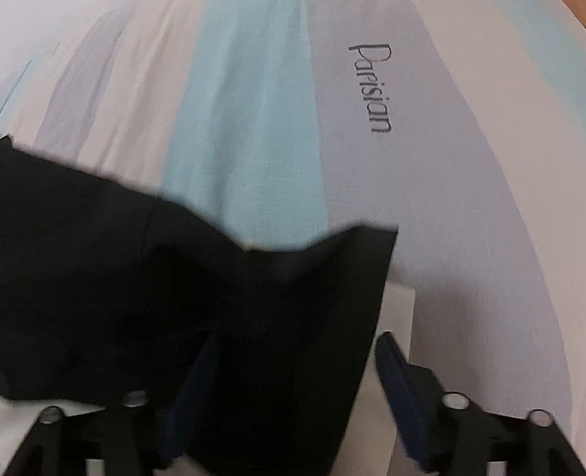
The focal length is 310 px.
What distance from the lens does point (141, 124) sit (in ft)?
0.89

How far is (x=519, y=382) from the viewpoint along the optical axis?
131 mm

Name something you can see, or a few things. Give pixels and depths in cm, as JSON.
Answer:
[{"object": "bed sheet", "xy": [271, 98], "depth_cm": 25.8}]

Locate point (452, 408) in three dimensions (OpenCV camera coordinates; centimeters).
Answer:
(4.2, 4.4, 6.4)

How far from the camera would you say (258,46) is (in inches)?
11.52

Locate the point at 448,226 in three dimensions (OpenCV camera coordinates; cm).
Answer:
(10.2, -0.9, 18.7)

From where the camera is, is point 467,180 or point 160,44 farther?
point 160,44

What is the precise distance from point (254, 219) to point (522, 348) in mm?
194

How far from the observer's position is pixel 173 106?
274 millimetres

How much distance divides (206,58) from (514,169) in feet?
1.06

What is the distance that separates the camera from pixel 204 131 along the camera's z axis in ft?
0.83

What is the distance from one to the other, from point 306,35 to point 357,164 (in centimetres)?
18.6

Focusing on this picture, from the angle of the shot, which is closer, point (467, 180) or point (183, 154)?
point (467, 180)

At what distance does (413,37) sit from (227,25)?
22.1 centimetres

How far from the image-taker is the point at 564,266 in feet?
0.51

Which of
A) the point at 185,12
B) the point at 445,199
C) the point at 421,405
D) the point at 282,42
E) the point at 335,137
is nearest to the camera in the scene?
the point at 421,405

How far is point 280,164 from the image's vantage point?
22.9cm

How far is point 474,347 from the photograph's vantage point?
0.15 meters
